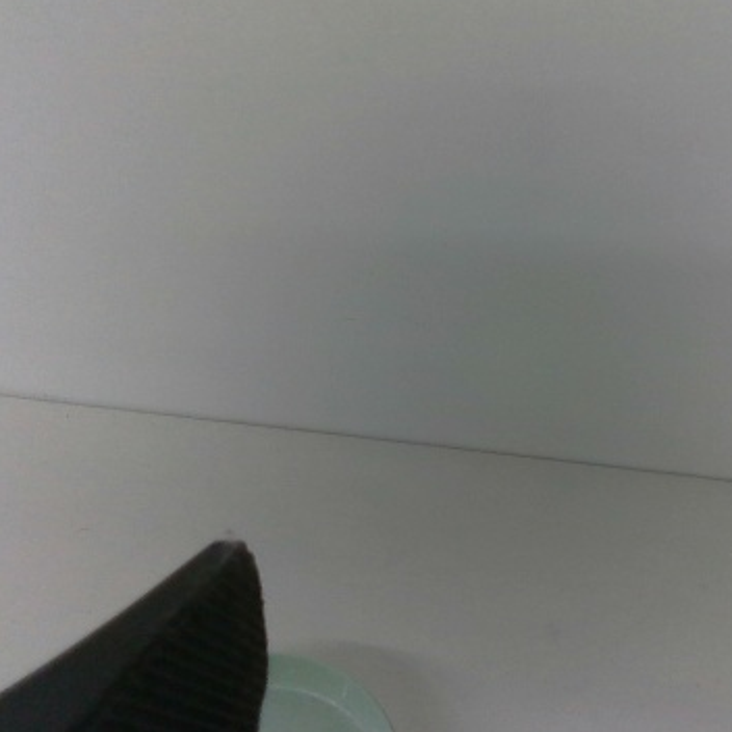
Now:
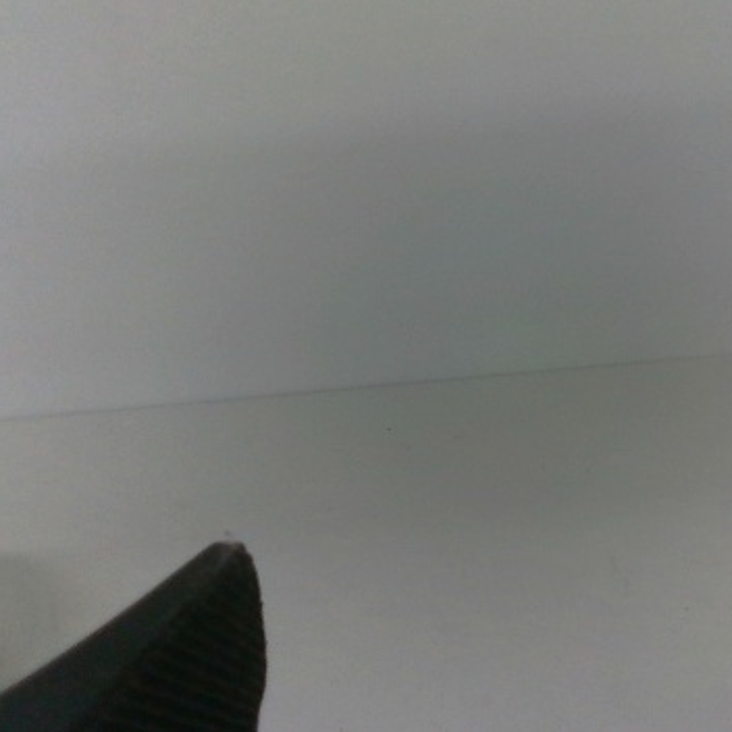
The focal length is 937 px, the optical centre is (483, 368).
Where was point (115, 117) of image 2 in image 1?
[525, 223]
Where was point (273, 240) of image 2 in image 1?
[665, 348]
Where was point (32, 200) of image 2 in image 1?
[432, 282]
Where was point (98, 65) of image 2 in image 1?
[517, 175]
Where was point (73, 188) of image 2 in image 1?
[473, 278]
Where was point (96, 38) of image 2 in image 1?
[519, 150]
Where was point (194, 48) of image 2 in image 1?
[621, 170]
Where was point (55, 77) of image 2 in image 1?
[471, 182]
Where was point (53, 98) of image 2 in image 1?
[466, 200]
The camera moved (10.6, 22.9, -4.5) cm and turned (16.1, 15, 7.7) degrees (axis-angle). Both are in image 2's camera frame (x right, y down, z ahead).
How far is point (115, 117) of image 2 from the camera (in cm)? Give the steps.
Same point in image 1: (525, 223)
Lens distortion: small
Without the rotation = (525, 223) rotated by (-16.1, -15, -7.7) degrees = (273, 501)
Disparity in y = 501 - 117 = 384 px
Pixels from centre = 501 - 368 = 133 px
Depth = (focal length * move down - pixels from centre * move ahead) / disparity = (937 * 22.9 - 133 * (-4.5)) / 384 = (21457.3 - (-598.5)) / 384 = 22055.8 / 384 = 57.4 cm
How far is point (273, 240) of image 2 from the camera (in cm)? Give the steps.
Same point in image 1: (665, 348)
Lens distortion: small
Without the rotation = (665, 348) rotated by (-16.1, -15, -7.7) degrees = (432, 608)
Disparity in y = 608 - 240 = 368 px
Pixels from centre = 608 - 368 = 240 px
Depth = (focal length * move down - pixels from centre * move ahead) / disparity = (937 * 22.9 - 240 * (-4.5)) / 368 = (21457.3 - (-1080)) / 368 = 22537.3 / 368 = 61.2 cm
